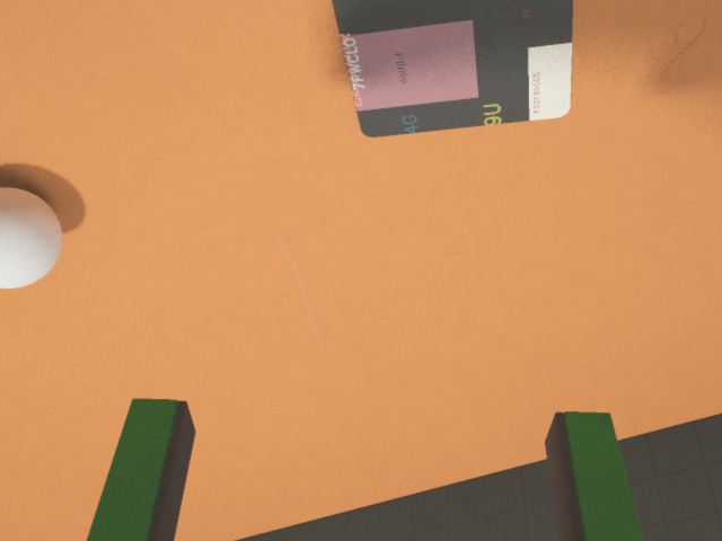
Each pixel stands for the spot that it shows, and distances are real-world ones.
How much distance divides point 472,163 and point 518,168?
1.3 cm

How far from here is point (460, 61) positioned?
0.186 metres

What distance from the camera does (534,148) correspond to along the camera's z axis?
0.206 meters

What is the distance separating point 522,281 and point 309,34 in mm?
108

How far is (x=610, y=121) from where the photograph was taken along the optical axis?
19.8cm

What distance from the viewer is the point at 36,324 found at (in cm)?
27.7

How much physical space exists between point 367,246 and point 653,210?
8.5 centimetres

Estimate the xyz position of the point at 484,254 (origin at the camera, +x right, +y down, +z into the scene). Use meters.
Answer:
(0.038, -0.005, 0.238)

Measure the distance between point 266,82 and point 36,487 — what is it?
0.277 m

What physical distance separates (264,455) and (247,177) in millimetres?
167

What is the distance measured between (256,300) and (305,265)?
1.01 inches

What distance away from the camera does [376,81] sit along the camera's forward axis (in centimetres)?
19.1

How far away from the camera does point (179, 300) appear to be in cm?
26.3

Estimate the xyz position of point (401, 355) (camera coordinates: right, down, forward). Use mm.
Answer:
(15, 31, 281)

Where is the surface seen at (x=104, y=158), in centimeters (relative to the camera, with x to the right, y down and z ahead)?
(-7.2, -3.1, 21.6)

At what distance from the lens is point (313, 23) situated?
18.1 centimetres

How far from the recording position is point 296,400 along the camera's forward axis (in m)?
0.308

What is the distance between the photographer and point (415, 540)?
59.0cm
